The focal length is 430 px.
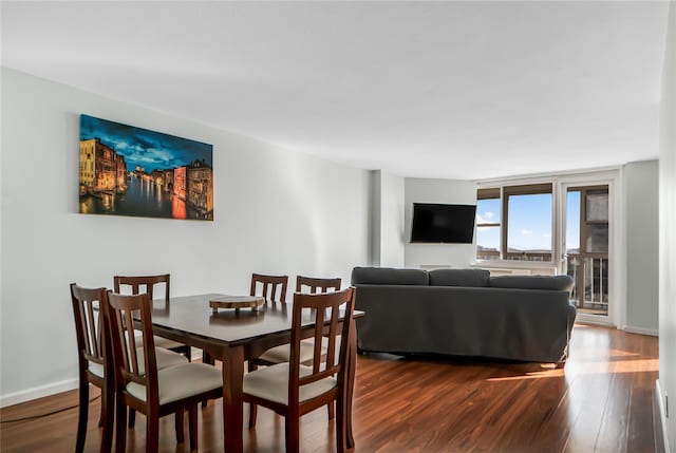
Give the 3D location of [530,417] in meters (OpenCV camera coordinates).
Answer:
(1.31, 1.30, 2.93)

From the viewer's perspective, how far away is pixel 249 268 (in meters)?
4.90

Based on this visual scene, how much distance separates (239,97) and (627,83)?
295 cm

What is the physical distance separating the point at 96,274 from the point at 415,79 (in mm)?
2938

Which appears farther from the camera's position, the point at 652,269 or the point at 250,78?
the point at 652,269

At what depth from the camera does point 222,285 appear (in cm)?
458

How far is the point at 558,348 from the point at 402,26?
125 inches

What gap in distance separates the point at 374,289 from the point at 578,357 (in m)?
2.28

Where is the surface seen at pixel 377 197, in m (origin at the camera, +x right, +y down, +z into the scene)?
(0.65, -0.47, 7.11)

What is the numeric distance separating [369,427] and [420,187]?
5.64 meters

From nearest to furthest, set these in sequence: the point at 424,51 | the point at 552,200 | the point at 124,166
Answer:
1. the point at 424,51
2. the point at 124,166
3. the point at 552,200

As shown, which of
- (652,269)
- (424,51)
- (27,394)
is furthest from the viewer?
(652,269)

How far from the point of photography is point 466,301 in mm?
4086

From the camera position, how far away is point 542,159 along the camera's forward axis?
5.94 m

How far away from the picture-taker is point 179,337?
7.18 ft

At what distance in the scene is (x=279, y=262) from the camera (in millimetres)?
5320

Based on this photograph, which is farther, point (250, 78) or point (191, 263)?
point (191, 263)

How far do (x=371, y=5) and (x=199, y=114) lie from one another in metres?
2.42

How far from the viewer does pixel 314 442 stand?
2.54 meters

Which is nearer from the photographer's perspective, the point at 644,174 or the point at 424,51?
the point at 424,51

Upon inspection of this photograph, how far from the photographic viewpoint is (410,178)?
308 inches

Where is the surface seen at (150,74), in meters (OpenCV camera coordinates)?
(-1.35, -1.09, 3.09)

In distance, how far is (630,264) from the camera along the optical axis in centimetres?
587
